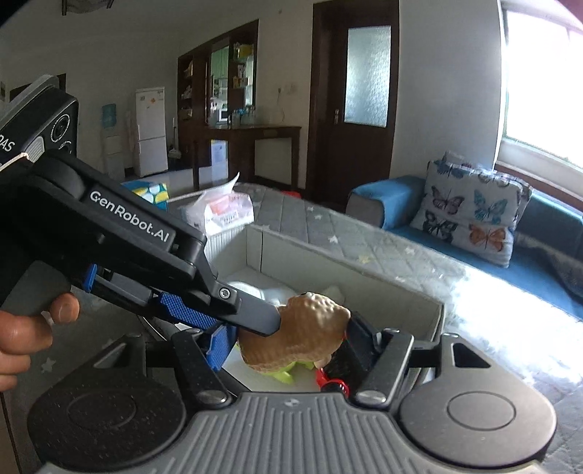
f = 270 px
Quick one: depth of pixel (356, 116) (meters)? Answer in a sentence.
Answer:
Pixel (356, 116) is at a depth of 2.249 m.
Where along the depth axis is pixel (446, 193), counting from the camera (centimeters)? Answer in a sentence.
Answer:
The camera sees pixel (446, 193) at a depth of 130.4 cm.
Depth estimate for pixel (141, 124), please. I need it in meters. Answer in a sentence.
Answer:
From where the picture was taken, pixel (141, 124) is about 3.278 m away.
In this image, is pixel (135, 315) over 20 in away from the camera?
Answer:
No.
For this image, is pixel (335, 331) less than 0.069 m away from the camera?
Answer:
No.
